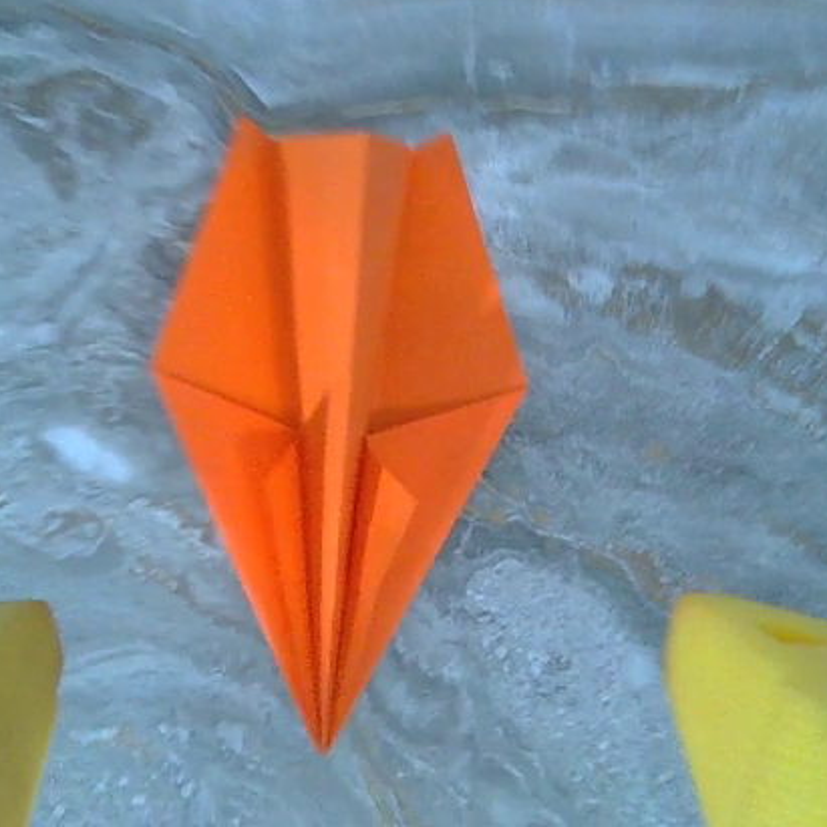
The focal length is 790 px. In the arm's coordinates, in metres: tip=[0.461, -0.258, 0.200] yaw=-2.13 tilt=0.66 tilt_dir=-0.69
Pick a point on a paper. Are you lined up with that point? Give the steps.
Paper: pixel (339, 385)
Spot straight below the gripper: (309, 563)
Error right in the image ≈ 0.008 m
Error up in the image ≈ 0.052 m
Image right, in the arm's axes = (cos(yaw), sin(yaw)) = (cos(-2.13), sin(-2.13)) = (-0.531, -0.848)
Image up, in the arm's axes = (-sin(yaw), cos(yaw)) = (0.848, -0.531)
Move = error right · image right + error up · image up = 0.008 · (-0.531, -0.848) + 0.052 · (0.848, -0.531) = (0.040, -0.034) m
New position = tip + move = (0.461, -0.258) + (0.040, -0.034) = (0.501, -0.292) m
Length of the move = √(0.040² + (-0.034)²) = 0.052 m
Lined up (within 0.02 m)? 0.052 ≥ 0.02, so no
